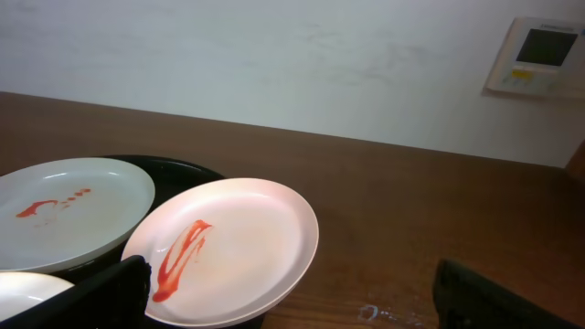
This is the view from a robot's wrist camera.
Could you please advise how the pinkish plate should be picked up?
Grip the rim, avoiding the smear.

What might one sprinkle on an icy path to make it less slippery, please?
Salt or grit

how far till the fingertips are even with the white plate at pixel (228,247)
166 mm.

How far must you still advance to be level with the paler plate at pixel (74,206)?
218 mm.

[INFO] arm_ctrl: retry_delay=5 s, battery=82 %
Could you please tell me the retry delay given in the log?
The retry delay is 5 s.

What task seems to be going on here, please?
The gripper seems to be handling or clearing used plates.

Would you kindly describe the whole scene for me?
Several pale plates, two of them with reddish smears, sit at the left of a dark brown wooden surface, with something black and round-edged beneath them. A white panel with a dark screen is mounted on the pale wall behind. Dark gripper fingers reach in from the lower edges of the view.

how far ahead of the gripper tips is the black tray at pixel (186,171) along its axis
295 mm.

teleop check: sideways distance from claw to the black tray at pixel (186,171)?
Left by 144 mm.

